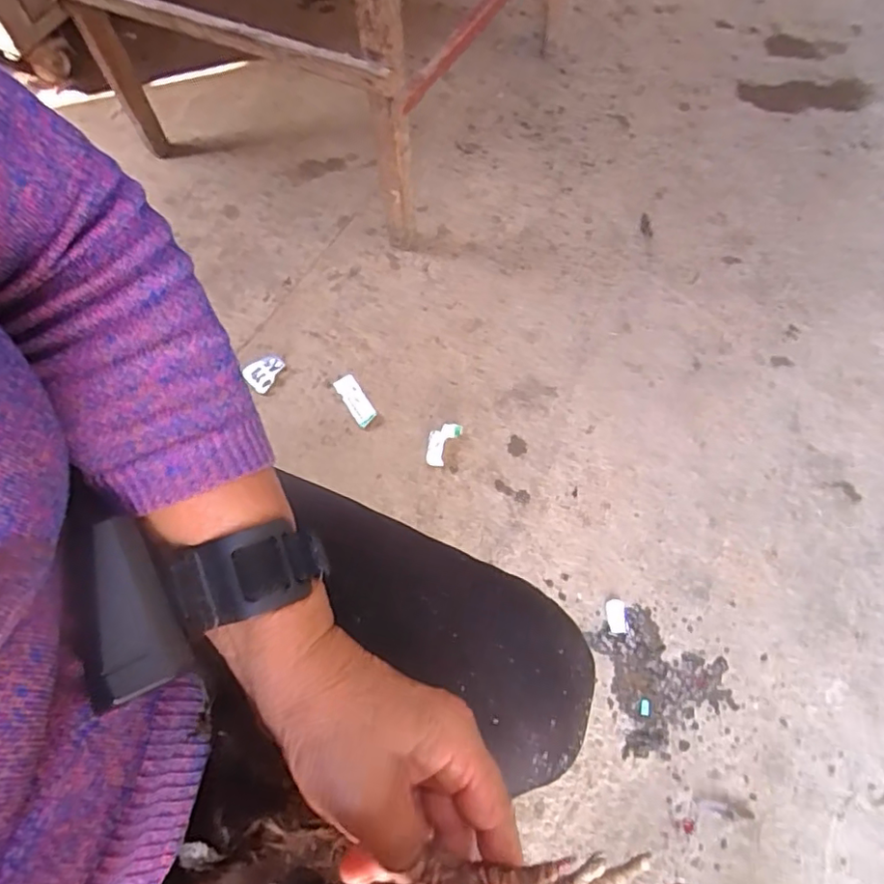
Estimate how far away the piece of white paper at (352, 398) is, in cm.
84.8
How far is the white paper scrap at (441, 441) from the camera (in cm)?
79.7
